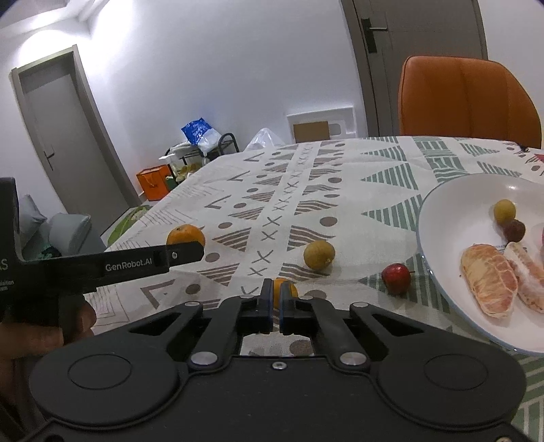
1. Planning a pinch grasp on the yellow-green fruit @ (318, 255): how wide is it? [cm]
My estimate is 2.6 cm.
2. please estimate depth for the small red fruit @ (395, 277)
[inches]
I'd say 6.7 in.
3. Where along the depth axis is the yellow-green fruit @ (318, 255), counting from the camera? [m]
The camera is 0.214 m from the yellow-green fruit @ (318, 255).
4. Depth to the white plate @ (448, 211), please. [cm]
Its depth is about 19.9 cm.
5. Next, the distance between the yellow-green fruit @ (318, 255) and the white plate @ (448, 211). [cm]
roughly 13.1 cm
